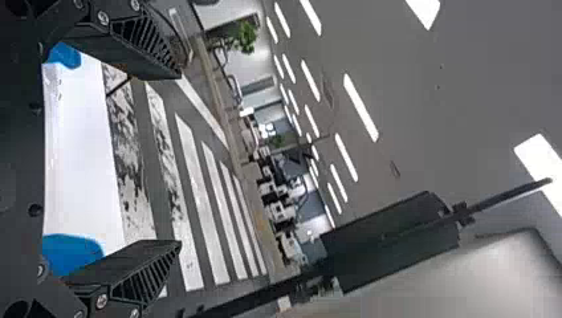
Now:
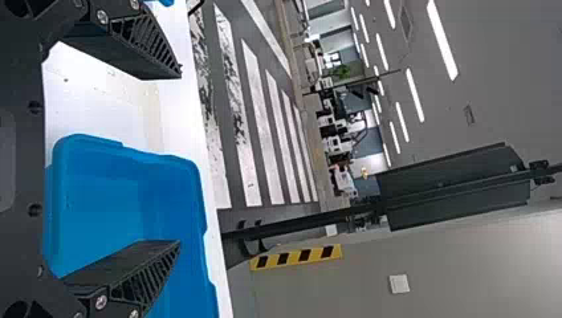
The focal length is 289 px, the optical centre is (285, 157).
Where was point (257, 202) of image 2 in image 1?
[199, 284]
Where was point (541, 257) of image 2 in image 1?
[482, 297]
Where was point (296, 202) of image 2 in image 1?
[243, 277]
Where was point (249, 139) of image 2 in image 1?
[186, 214]
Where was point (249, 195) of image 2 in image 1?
[189, 277]
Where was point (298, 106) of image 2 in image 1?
[238, 176]
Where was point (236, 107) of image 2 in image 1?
[171, 181]
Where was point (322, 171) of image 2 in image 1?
[269, 240]
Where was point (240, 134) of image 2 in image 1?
[176, 209]
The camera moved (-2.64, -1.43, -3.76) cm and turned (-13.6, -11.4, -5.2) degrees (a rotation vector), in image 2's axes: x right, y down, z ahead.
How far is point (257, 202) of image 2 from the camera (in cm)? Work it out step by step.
Same point in image 1: (199, 284)
Lens distortion: small
Corrected for the turn = (199, 284) rotated by (13.6, 11.4, 5.2) degrees = (256, 200)
Parallax in y = 200 - 202 = -2 px, too small to triangulate
Estimated depth ≈ 297.4 cm
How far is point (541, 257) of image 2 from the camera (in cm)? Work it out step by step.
Same point in image 1: (482, 297)
Lens distortion: small
Corrected for the turn = (482, 297) rotated by (13.6, 11.4, 5.2) degrees = (542, 255)
Parallax in y = 255 - 257 = -2 px, too small to triangulate
Estimated depth ≈ 191.9 cm
